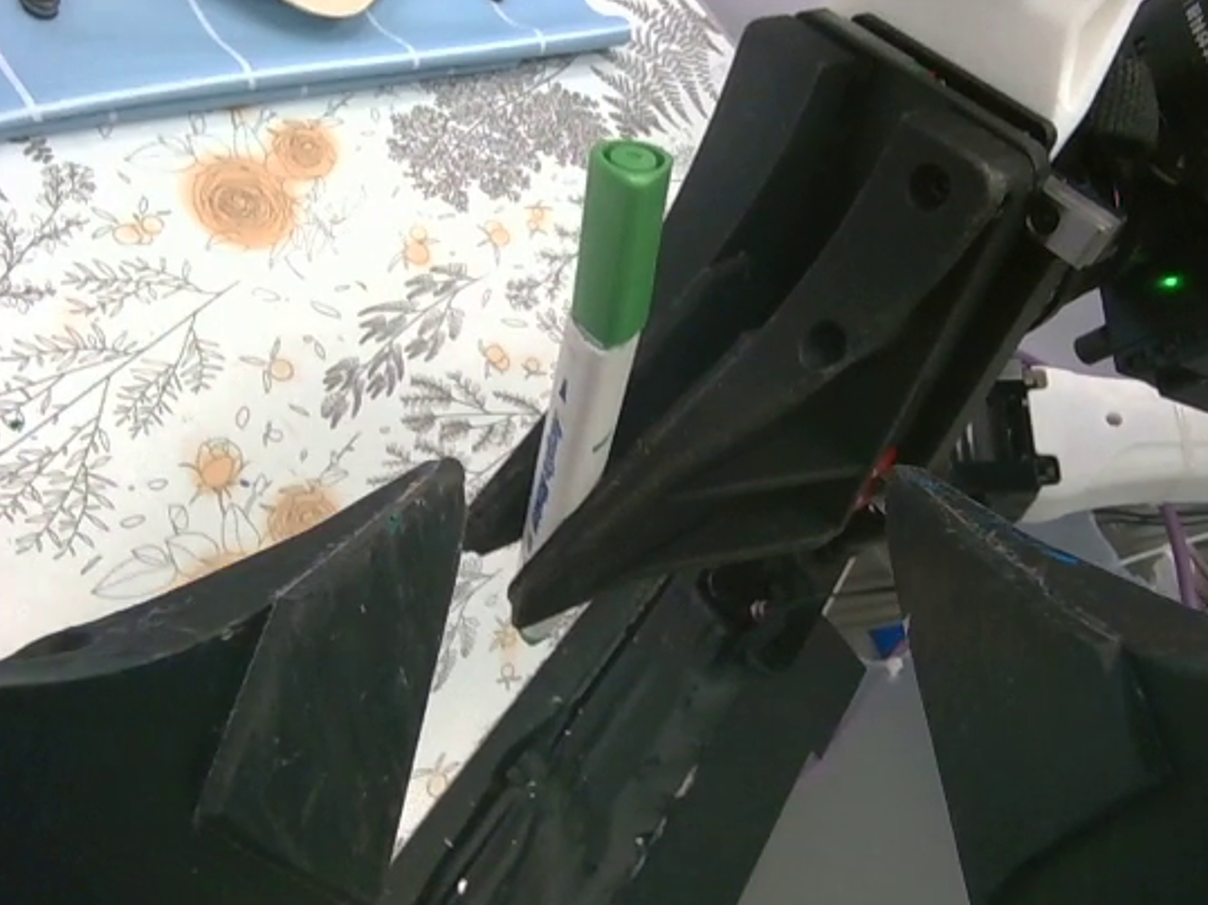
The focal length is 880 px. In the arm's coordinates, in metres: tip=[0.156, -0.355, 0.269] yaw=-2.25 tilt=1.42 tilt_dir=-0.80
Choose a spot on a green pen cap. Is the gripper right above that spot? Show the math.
Green pen cap: pixel (625, 196)
Where the gripper would land: (594, 522)
Offset right in the image ≈ -0.031 m (measured in the arm's xy plane; from this camera angle, the point appears right of the landing spot)
Offset up in the image ≈ 0.026 m
Image right, in the arm's axes = (cos(yaw), sin(yaw)) = (cos(-2.25), sin(-2.25)) = (-0.628, -0.778)
Image up, in the arm's axes = (-sin(yaw), cos(yaw)) = (0.778, -0.628)
Move = offset right × image right + offset up × image up = -0.031 × (-0.628, -0.778) + 0.026 × (0.778, -0.628) = (0.040, 0.008) m
Target = tip + move = (0.156, -0.355) + (0.040, 0.008) = (0.196, -0.347) m
Distance to move = √(0.040² + 0.008²) = 0.041 m
Lined up (within 0.02 m)? 0.041 ≥ 0.02, so no
